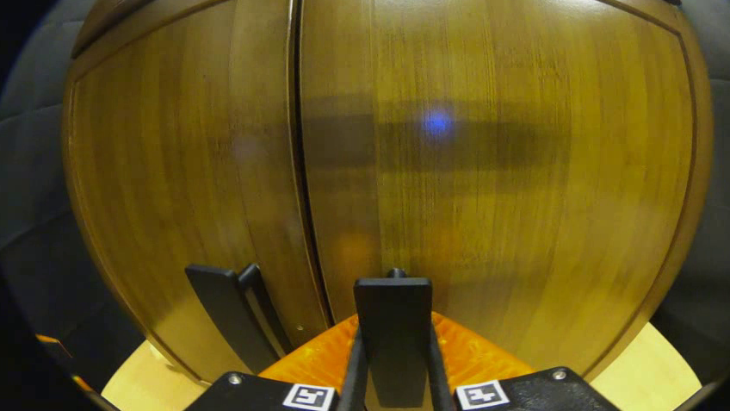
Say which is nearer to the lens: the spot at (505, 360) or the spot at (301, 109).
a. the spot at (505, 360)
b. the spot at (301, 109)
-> a
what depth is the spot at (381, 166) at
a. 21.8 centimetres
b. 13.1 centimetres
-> b
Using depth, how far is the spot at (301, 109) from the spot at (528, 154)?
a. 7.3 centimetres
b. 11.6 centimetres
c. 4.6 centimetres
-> b
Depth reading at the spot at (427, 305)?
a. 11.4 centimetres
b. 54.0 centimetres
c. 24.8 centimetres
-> a
